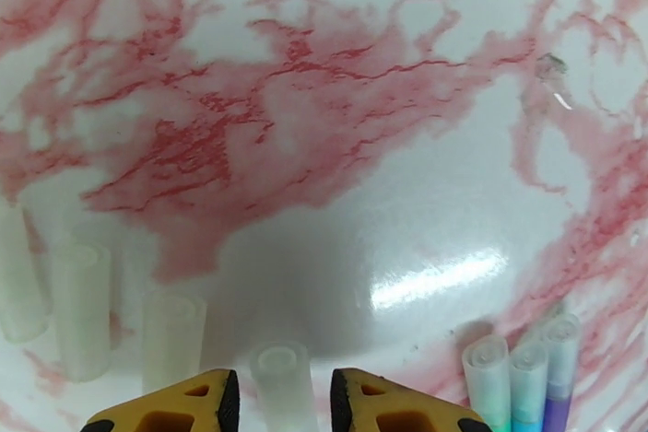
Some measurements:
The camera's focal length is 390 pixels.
Prompt: If the robot was trying to centre the translucent pen cap located at [561, 334], did its aim overshoot to the left?
A) yes B) no
Response: A)

Prompt: If the small round translucent plastic cap located at [279, 366] were turned to face away from the translucent pen cap located at [561, 334], which way would it face in the image, left or right?
A) left B) right
Response: A)

